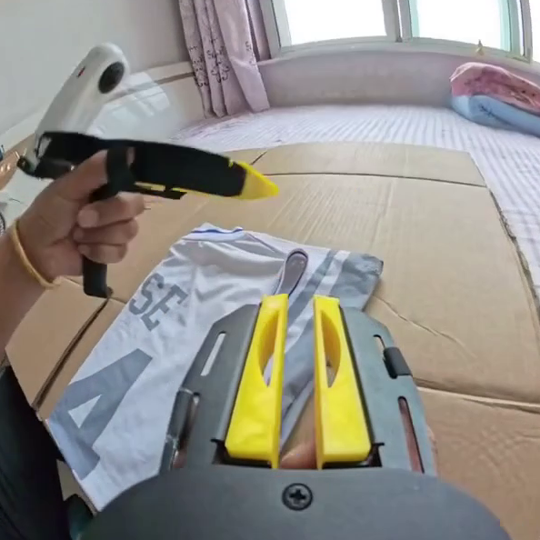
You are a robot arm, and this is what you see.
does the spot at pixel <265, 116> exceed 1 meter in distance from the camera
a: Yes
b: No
a
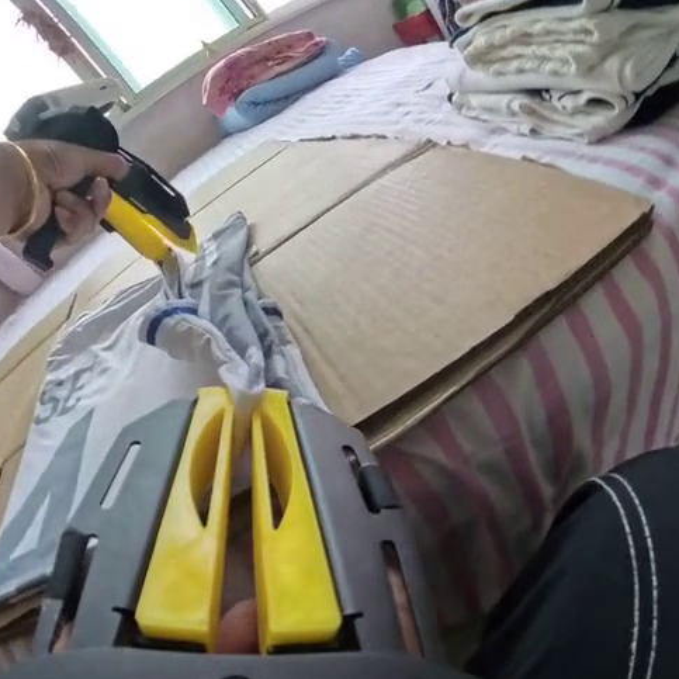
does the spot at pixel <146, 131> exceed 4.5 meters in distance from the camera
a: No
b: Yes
a
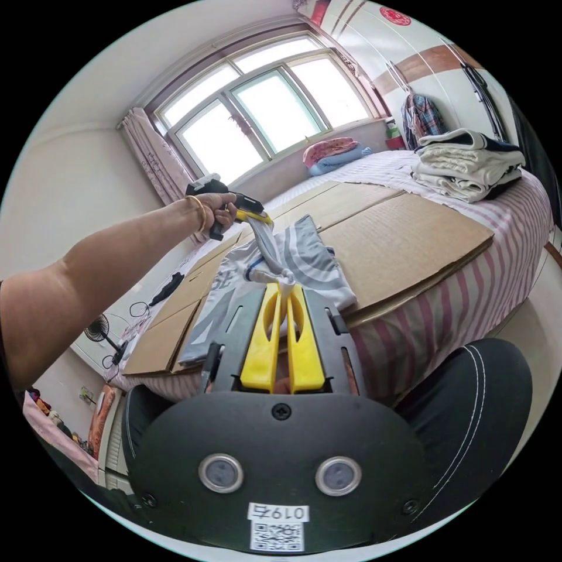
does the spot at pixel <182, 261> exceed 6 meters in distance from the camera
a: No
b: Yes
a
